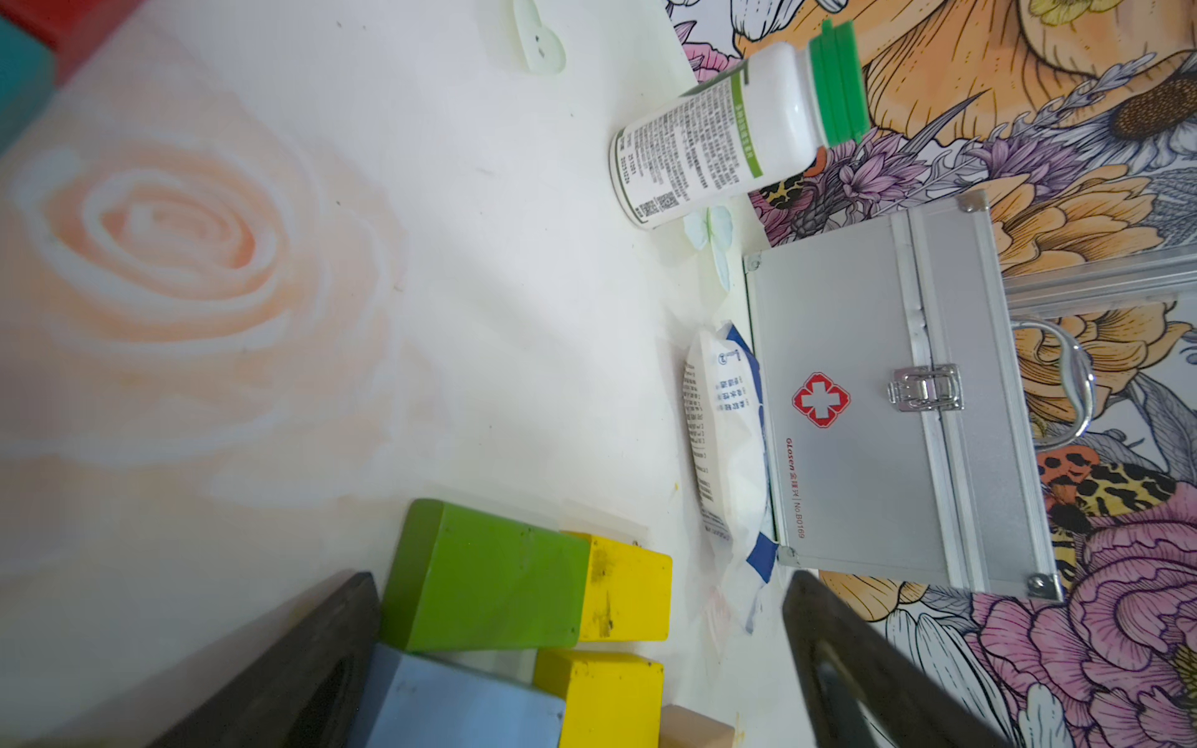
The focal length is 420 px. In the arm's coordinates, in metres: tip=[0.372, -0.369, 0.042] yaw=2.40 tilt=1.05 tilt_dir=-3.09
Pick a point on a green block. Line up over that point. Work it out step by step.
Green block: at (488, 578)
Going straight down, the gripper lands at: (506, 577)
Error right in the image ~ -0.006 m
Error up in the image ~ 0.001 m
Image right, in the arm's axes = (cos(yaw), sin(yaw)) = (cos(2.40), sin(2.40)) = (-0.737, 0.675)
Image up, in the arm's axes = (-sin(yaw), cos(yaw)) = (-0.675, -0.737)
Move = error right * image right + error up * image up = -0.006 * (-0.737, 0.675) + 0.001 * (-0.675, -0.737) = (0.004, -0.005) m
Target = tip + move = (0.372, -0.369) + (0.004, -0.005) = (0.376, -0.374) m
Distance to move = sqrt(0.004**2 + (-0.005)**2) = 0.006 m
Lined up before the move (within 0.02 m)? 0.006 < 0.02, so yes
